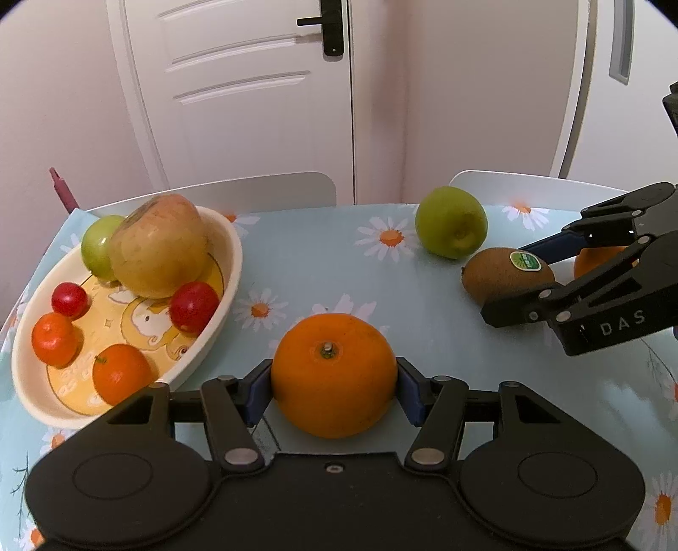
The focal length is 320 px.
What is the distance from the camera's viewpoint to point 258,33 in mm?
738

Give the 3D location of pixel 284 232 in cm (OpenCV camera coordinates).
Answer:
(-4.3, -5.1, 25.5)

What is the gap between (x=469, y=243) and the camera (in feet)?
0.675

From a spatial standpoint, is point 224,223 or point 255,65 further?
point 255,65

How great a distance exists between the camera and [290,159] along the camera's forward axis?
1095 millimetres

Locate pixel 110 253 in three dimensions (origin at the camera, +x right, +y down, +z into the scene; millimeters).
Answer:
(-146, -26, 166)

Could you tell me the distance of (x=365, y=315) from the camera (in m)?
0.196

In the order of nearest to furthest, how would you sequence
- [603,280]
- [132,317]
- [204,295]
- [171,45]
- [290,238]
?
1. [603,280]
2. [204,295]
3. [132,317]
4. [290,238]
5. [171,45]

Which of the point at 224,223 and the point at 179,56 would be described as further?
the point at 179,56

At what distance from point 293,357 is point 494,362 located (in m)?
0.119

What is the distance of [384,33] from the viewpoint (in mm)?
753

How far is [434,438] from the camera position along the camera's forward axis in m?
0.068

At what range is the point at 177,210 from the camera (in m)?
0.175

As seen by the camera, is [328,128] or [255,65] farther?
[328,128]

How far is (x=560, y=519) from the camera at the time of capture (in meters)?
0.034

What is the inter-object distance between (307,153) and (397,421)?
110.6 centimetres

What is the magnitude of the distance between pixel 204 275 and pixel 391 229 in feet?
0.491

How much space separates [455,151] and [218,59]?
2.679 feet

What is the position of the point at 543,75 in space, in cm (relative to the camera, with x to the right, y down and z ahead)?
(27.2, -28.7, 27.3)

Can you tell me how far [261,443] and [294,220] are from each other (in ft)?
0.603

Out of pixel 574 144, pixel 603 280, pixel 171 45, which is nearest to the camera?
pixel 603 280

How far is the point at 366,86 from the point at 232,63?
461 mm

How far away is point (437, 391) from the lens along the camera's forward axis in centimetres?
10.1
